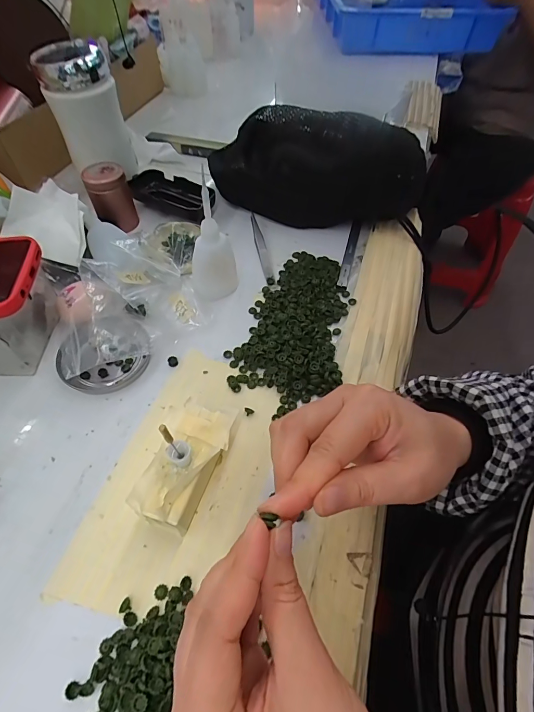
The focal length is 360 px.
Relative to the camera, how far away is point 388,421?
19.2 centimetres

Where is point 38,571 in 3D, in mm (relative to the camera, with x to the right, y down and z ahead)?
(-149, 141, 235)

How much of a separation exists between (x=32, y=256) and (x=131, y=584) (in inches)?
9.88

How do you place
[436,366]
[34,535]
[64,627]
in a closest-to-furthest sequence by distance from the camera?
[64,627]
[34,535]
[436,366]

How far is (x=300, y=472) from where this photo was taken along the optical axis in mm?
175

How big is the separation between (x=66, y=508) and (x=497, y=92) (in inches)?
51.77

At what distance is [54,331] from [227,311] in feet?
0.54

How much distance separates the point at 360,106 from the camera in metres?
1.11

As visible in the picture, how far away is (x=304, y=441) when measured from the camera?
0.19 metres

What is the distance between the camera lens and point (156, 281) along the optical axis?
35.9 centimetres

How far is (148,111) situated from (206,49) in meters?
0.28

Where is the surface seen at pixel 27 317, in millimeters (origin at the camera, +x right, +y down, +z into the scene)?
(-210, -34, 317)

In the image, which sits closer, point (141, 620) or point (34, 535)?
point (141, 620)

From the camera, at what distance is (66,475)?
270 mm

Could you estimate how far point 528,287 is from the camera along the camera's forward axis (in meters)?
1.40

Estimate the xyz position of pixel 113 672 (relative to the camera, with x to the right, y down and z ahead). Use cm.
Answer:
(-8.7, 17.9, 20.4)

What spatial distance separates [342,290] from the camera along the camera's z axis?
0.38m

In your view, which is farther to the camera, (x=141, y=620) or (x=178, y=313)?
(x=178, y=313)

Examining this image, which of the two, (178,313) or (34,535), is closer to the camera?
(34,535)

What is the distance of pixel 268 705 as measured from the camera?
0.437 ft

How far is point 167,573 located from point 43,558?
84 mm

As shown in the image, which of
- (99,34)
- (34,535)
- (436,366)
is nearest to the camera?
(34,535)

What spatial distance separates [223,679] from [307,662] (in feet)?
0.11
